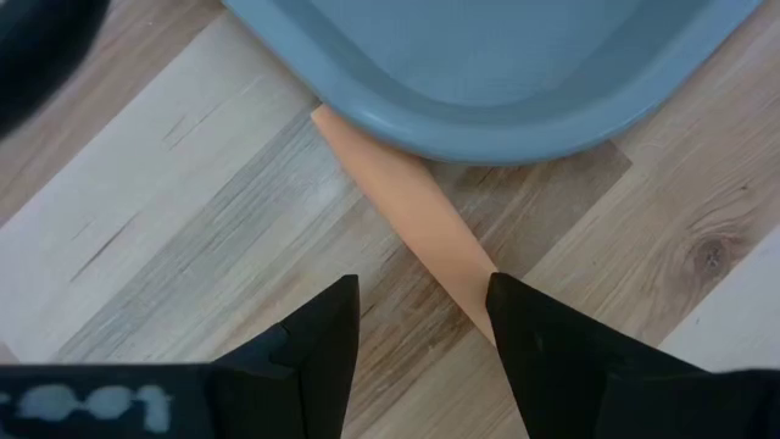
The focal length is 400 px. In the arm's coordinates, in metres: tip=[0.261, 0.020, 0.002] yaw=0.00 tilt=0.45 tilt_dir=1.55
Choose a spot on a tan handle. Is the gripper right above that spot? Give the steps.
Tan handle: pixel (414, 214)
Where the gripper would land: (424, 289)
Offset right in the image ≈ -0.003 m
Offset up in the image ≈ 0.023 m
Image right, in the arm's axes = (cos(yaw), sin(yaw)) = (cos(0.00), sin(0.00)) = (1.000, 0.000)
Image up, in the arm's axes = (-sin(yaw), cos(yaw)) = (0.000, 1.000)
Move = offset right × image right + offset up × image up = -0.003 × (1.000, 0.000) + 0.023 × (0.000, 1.000) = (-0.003, 0.023) m
Goal = tip + move = (0.261, 0.020) + (-0.003, 0.023) = (0.258, 0.043) m
Distance to move = √((-0.003)² + 0.023²) = 0.023 m
Lined up (within 0.02 m)? 0.023 ≥ 0.02, so no
